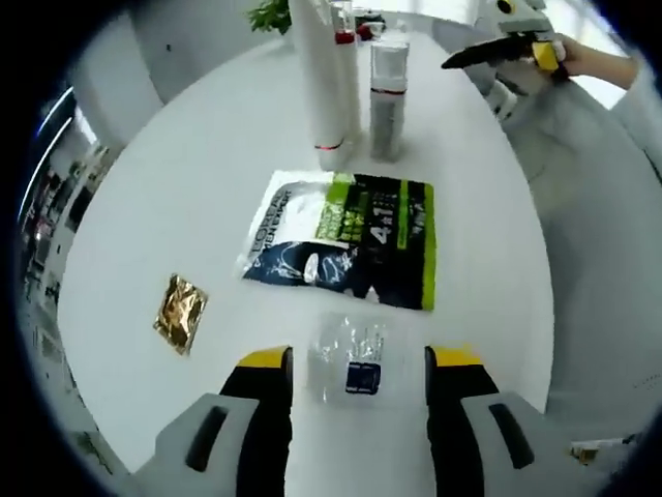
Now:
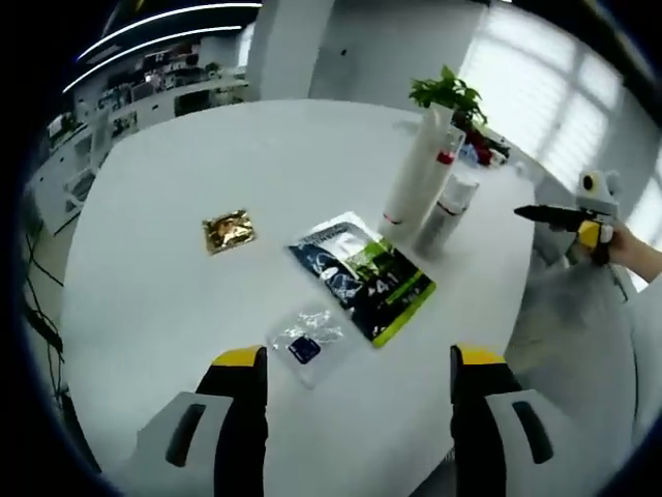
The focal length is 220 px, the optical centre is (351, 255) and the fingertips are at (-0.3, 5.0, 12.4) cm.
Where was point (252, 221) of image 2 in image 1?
[189, 281]
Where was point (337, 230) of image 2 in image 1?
[278, 206]
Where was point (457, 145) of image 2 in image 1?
[350, 18]
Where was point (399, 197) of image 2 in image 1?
[323, 113]
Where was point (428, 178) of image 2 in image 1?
[342, 71]
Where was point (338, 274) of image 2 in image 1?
[323, 260]
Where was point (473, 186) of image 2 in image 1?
[404, 49]
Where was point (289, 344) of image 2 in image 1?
[343, 388]
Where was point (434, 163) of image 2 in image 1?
[338, 50]
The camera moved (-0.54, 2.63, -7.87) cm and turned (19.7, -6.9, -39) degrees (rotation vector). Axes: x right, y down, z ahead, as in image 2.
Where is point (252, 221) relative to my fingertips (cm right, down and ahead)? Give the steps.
In image 1: (189, 281)
Lens distortion: too large to triangulate
Estimated depth ≈ 26.4 cm
Right of the camera ≈ -13.1 cm
Down from the camera ≈ -4.5 cm
Offset = (right, down, depth) − fingertips = (-13.1, -4.5, 26.4) − (-0.3, 5.0, 12.4) = (-12.8, -9.5, 14.0) cm
Would the fingertips close on that exact spot? no
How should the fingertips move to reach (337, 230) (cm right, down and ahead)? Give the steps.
In image 1: (278, 206)
Lens distortion: too large to triangulate
Estimated depth ≈ 28.6 cm
Right of the camera = (x − centre x) × depth / focal length = (337 − 351) × 28.6 / 220 = -1.8 cm
Down from the camera = (y − centre y) × depth / focal length = (230 − 255) × 28.6 / 220 = -3.2 cm
Offset = (right, down, depth) − fingertips = (-1.8, -3.2, 28.6) − (-0.3, 5.0, 12.4) = (-1.5, -8.2, 16.2) cm
Would the fingertips close on that exact spot? no
